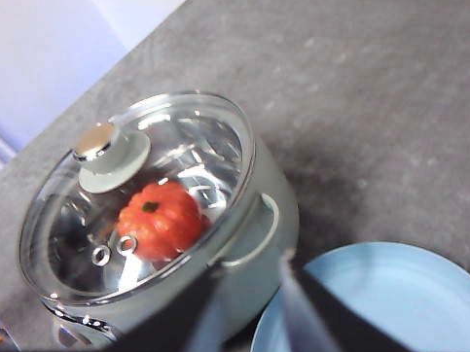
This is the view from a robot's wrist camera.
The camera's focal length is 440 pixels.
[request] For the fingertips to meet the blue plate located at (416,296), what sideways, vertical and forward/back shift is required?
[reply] 0.136 m right; 0.148 m down; 0.193 m forward
